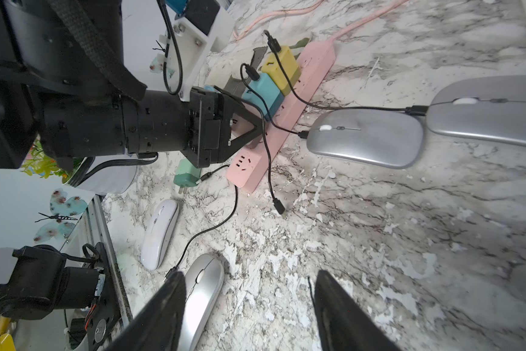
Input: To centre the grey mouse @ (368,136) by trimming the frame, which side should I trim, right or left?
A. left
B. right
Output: A
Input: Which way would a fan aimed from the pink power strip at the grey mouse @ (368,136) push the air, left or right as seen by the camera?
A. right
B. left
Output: A
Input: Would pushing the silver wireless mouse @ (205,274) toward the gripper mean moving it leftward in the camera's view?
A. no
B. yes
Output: A
